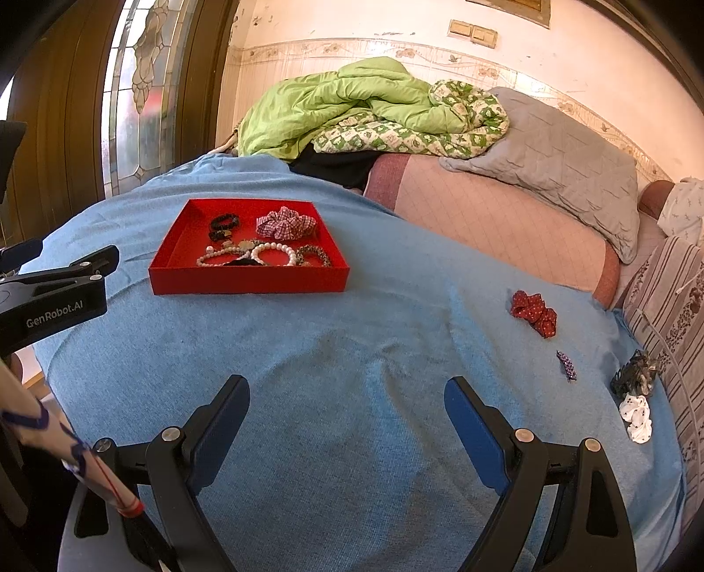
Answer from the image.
**Question:** In this picture, how far from the camera is the pink bed seen at x=497, y=219 (cm)? Just the number.
**Answer:** 58.2

**Question:** Compare the depth of the grey pillow seen at x=559, y=167 and the red dotted scrunchie seen at x=534, y=313; which is closer to the camera?
**Answer:** red dotted scrunchie

**Question:** Tell me the distance between the green quilt seen at x=352, y=101 and the grey pillow seen at x=559, y=167. (Unit: cm) Just the number.
**Answer:** 63.1

**Question:** I want to know how far the surface at x=479, y=203 is from the camera. (Unit: cm) Just the number.
**Answer:** 58.8

**Question:** Could you estimate how much farther the green quilt seen at x=352, y=101 is from the camera than the blue cloth seen at x=352, y=352 (cm)? Just the number.
**Answer:** 40.0

**Question:** is the small purple clip seen at x=566, y=364 closer than 20 cm to the camera
Return a boolean.
**Answer:** false

**Question:** How far back from the lens is the surface at x=336, y=452 (cm)? Just the number.
**Answer:** 17.1

**Question:** Tell me which of the checked scrunchie seen at x=285, y=223 and the red tray seen at x=247, y=281 is more distant from the lens.
**Answer:** checked scrunchie

